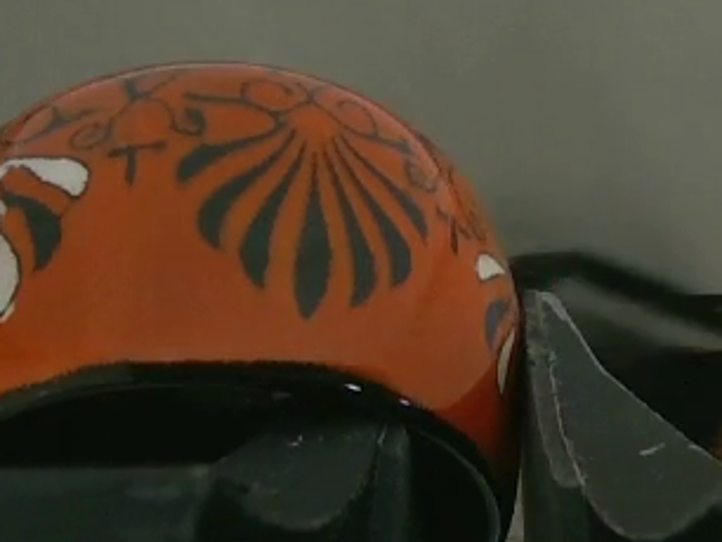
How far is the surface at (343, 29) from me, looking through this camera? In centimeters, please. 40.8 centimeters
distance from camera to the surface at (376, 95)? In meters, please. 0.413 meters
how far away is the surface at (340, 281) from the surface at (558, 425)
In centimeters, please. 2.6 centimeters
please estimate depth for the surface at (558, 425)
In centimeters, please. 9.1 centimeters
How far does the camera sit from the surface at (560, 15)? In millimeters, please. 444 millimeters
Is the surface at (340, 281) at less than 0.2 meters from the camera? yes
